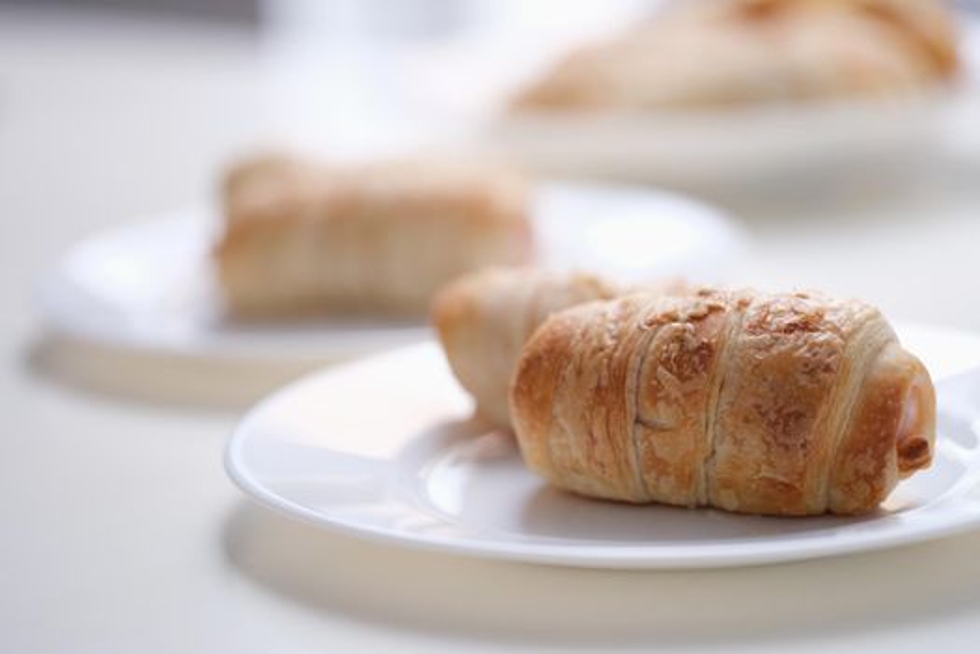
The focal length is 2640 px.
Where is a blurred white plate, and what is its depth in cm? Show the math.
Location: (189, 303)
Endpoints: (43, 309), (738, 230)
Size in pixels = √((738 − 43)² + (309 − 230)²) = 699 px
Real size ≈ 19.6 cm
Depth = focal length × real size ÷ size in pixels = 2640 × 19.6 ÷ 699 = 74.0 cm
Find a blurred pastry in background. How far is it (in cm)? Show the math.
Location: (364, 234)
Endpoints: (215, 249), (529, 219)
Size in pixels = √((529 − 215)² + (249 − 219)²) = 315 px
Real size ≈ 8.6 cm
Depth = focal length × real size ÷ size in pixels = 2640 × 8.6 ÷ 315 = 72.1 cm
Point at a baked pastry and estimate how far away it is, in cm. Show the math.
Location: (725, 404)
Endpoints: (512, 393), (934, 412)
Size in pixels = √((934 − 512)² + (412 − 393)²) = 422 px
Real size ≈ 8.5 cm
Depth = focal length × real size ÷ size in pixels = 2640 × 8.5 ÷ 422 = 53.2 cm
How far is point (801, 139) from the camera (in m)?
0.84
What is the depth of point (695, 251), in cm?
72.3
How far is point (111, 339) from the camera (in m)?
0.68
